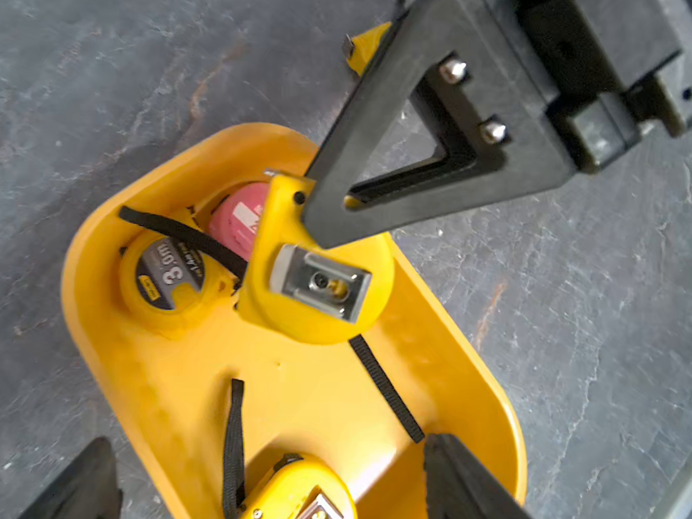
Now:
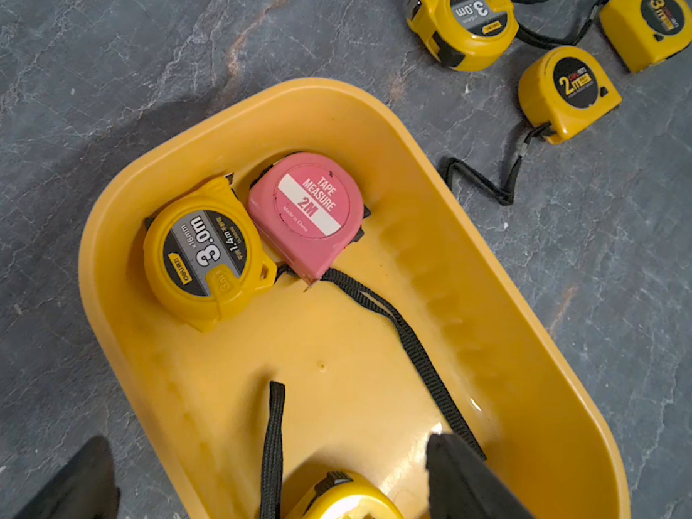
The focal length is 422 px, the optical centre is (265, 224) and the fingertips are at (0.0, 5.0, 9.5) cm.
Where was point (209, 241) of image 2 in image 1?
[173, 263]
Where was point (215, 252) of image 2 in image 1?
[179, 272]
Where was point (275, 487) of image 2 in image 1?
[236, 468]
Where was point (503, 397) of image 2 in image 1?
[436, 382]
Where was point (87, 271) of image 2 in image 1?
[69, 293]
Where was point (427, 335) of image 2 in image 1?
[369, 332]
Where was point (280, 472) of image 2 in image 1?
[241, 456]
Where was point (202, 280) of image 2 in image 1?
[168, 297]
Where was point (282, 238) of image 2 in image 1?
[237, 256]
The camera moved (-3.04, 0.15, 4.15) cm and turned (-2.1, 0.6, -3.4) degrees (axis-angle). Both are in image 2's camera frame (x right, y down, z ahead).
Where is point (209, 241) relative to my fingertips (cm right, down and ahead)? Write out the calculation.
Same point in image 1: (173, 263)
Lens distortion: small
With the camera's turn undone = (173, 263) rotated by (2.1, -0.6, 3.4) degrees = (167, 242)
Shift in x = 167 - 209 = -42 px
Pixels from centre = 167 - 265 = -98 px
Depth = (focal length * move right - pixels from centre * move ahead) / shift = (422 * (-3.04) - (-98) * 4.15) / (-42) = (-1282.88 - (-406.7)) / (-42) = -876.18 / (-42) = 20.9 cm
Right of the camera = (x - centre x) * depth / focal length = (209 - 265) * 20.9 / 422 = -2.8 cm
Down from the camera = (y - centre y) * depth / focal length = (241 - 224) * 20.9 / 422 = 0.8 cm
From the fingertips = (right, down, depth) - fingertips = (-2.8, 0.8, 20.9) - (0.0, 5.0, 9.5) = (-2.8, -4.2, 11.4) cm
Between the fingers? no
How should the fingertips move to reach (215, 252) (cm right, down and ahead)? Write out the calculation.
Same point in image 1: (179, 272)
Lens distortion: small
With the camera's turn undone = (179, 272) rotated by (2.1, -0.6, 3.4) degrees = (172, 251)
Shift in x = 172 - 215 = -43 px
Pixels from centre = 172 - 265 = -93 px
Depth = (focal length * move right - pixels from centre * move ahead) / shift = (422 * (-3.04) - (-93) * 4.15) / (-43) = (-1282.88 - (-385.95)) / (-43) = -896.93 / (-43) = 20.9 cm
Right of the camera = (x - centre x) * depth / focal length = (215 - 265) * 20.9 / 422 = -2.5 cm
Down from the camera = (y - centre y) * depth / focal length = (252 - 224) * 20.9 / 422 = 1.4 cm
From the fingertips = (right, down, depth) - fingertips = (-2.5, 1.4, 20.9) - (0.0, 5.0, 9.5) = (-2.5, -3.6, 11.4) cm
Between the fingers? no
